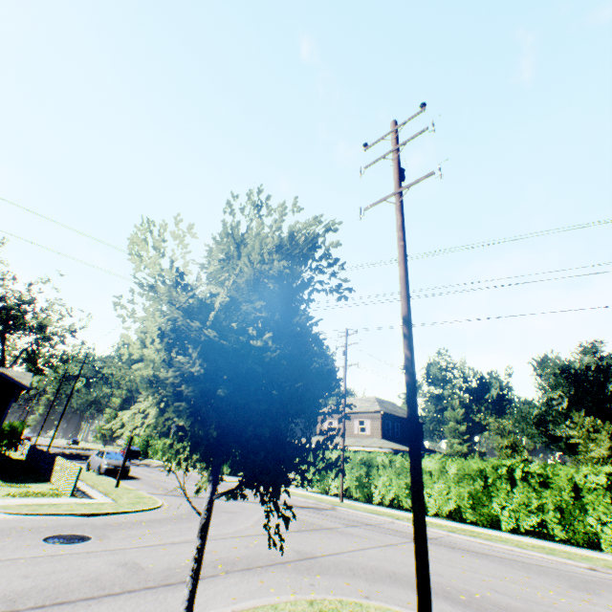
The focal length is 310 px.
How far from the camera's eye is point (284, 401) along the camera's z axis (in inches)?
219

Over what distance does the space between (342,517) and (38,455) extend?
24207mm

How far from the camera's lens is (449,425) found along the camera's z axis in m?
72.5

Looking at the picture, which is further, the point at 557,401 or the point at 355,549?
the point at 557,401

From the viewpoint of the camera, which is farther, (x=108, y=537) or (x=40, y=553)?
(x=108, y=537)

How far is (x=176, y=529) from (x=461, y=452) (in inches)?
2999

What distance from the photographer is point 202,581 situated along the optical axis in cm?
653

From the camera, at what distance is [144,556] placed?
7.65 meters

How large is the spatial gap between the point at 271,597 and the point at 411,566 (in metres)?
4.82

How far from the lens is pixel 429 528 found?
14.0 meters

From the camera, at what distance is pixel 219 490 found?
67.3 ft

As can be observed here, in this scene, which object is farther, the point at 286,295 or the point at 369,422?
the point at 369,422

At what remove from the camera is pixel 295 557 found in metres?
8.49

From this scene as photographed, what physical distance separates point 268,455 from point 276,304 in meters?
2.47

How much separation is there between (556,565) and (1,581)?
50.0 ft

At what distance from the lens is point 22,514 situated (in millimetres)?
10180

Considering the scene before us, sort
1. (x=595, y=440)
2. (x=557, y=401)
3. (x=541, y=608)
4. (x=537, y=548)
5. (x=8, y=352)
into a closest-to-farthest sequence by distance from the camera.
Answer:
(x=541, y=608) → (x=537, y=548) → (x=595, y=440) → (x=557, y=401) → (x=8, y=352)

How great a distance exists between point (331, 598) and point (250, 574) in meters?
2.11

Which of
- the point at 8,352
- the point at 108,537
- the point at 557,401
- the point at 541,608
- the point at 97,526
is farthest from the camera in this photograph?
the point at 8,352

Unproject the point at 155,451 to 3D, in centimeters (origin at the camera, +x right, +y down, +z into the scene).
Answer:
(-2230, 2159, 4531)

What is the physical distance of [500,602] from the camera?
6.87 m

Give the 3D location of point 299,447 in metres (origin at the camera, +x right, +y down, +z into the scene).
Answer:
(-0.09, 2.15, 4.66)

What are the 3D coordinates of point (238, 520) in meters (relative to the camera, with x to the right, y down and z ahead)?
(-2.70, 8.61, 12.27)
